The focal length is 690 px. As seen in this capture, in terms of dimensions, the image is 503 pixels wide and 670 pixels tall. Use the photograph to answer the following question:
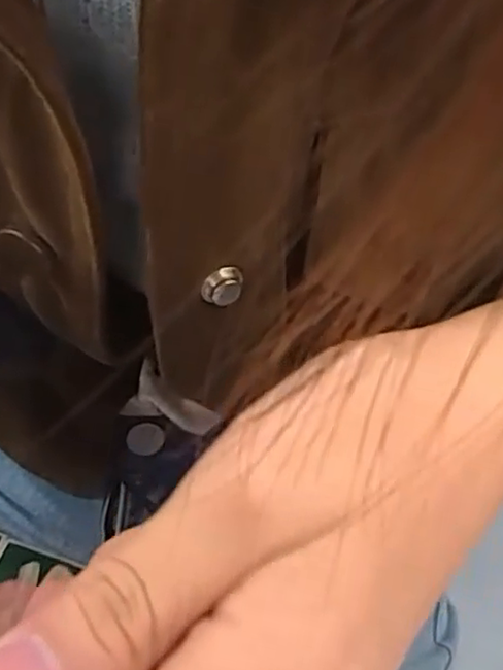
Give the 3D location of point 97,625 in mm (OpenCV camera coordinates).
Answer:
(-23, 44, 99)

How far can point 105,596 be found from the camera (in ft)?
0.334

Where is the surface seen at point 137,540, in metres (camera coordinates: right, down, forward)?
(-0.018, 0.033, 0.107)

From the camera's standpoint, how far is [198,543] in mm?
102

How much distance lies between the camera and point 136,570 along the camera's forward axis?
103mm

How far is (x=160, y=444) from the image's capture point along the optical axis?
296mm

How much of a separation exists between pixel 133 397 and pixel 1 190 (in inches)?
5.40

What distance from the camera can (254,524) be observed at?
100 millimetres

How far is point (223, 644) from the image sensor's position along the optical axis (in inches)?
3.77

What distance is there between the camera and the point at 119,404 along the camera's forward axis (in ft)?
0.878

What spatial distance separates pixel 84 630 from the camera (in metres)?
0.099

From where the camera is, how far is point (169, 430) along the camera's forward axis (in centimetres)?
29.4

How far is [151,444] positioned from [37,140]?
0.182 m

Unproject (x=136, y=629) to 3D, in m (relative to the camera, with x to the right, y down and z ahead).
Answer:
(-0.017, 0.044, 0.099)
